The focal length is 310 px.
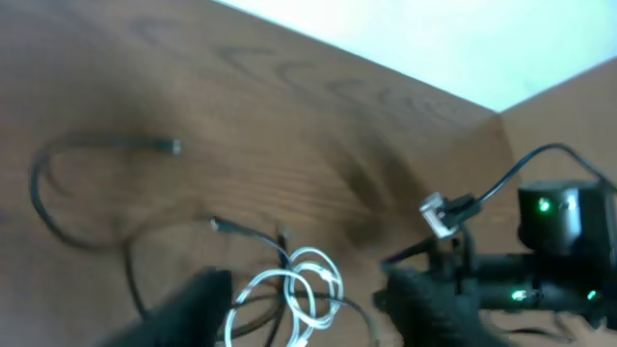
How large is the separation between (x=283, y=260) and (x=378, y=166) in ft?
0.864

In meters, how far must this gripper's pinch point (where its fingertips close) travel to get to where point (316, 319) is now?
0.331

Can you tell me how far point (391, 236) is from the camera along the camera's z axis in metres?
0.522

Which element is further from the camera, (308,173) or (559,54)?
(559,54)

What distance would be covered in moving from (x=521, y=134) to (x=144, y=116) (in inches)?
38.83

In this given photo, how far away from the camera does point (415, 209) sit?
58.4 cm

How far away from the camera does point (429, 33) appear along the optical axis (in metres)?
0.617

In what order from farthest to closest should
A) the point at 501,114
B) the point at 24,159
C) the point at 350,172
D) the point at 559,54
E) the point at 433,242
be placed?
the point at 501,114 → the point at 559,54 → the point at 350,172 → the point at 433,242 → the point at 24,159

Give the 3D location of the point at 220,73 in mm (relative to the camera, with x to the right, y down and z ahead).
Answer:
(-127, -140, 437)

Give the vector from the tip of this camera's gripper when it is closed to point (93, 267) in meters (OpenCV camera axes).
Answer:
(-0.197, 0.051, 0.186)

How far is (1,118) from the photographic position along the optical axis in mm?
281

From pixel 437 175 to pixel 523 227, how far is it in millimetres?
374

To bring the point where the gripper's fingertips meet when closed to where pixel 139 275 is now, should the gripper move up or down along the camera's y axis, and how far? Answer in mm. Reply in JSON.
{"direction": "down", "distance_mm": 64}

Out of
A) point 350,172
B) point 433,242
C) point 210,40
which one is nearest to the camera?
point 433,242

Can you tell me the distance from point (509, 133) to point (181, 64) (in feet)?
3.072

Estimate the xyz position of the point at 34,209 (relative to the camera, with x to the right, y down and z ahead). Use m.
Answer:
(-0.243, 0.031, 0.272)

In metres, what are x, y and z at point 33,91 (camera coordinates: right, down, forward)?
(-0.271, -0.081, 0.302)

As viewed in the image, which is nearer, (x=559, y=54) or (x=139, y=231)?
(x=139, y=231)

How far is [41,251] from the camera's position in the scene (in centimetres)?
26.5

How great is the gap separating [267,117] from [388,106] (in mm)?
302

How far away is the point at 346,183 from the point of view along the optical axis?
0.504 metres

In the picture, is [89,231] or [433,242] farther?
[433,242]

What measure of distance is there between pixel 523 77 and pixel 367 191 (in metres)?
0.608

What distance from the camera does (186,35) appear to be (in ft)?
1.398

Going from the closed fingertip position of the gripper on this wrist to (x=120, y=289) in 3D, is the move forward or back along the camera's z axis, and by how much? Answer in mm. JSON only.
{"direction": "forward", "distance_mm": 192}

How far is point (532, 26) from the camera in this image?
2.075ft

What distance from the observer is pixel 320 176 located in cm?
47.7
